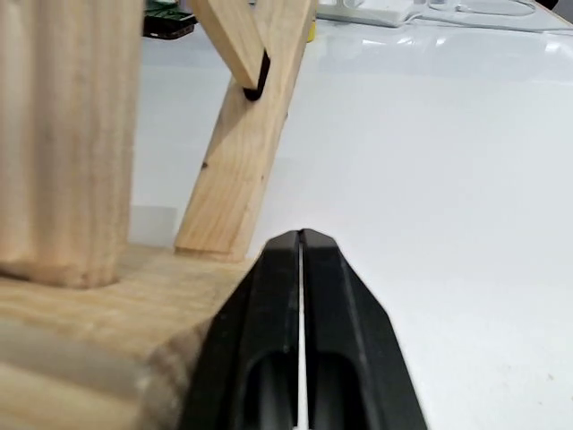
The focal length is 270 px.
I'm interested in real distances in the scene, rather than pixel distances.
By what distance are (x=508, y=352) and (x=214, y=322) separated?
7.32 inches

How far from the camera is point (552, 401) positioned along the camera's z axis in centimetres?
14.4

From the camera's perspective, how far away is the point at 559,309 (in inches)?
7.01

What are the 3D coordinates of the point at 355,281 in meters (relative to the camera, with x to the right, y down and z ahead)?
(0.017, 0.013, 0.070)

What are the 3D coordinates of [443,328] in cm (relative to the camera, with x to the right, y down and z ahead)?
(9.9, 6.3, 17.4)

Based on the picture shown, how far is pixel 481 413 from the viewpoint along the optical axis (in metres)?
0.14

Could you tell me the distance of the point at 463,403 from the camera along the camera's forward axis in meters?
0.15

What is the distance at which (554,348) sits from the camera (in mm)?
162

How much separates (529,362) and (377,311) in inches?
6.41

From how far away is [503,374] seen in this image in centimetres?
15.5

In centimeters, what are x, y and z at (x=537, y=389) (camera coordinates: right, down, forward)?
(13.9, 8.9, 14.9)

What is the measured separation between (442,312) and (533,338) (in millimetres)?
53

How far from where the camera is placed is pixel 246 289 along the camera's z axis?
0.07 meters

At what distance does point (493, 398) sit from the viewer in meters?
0.15

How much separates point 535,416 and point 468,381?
35mm

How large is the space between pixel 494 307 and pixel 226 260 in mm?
180

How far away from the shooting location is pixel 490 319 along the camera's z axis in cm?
17.6
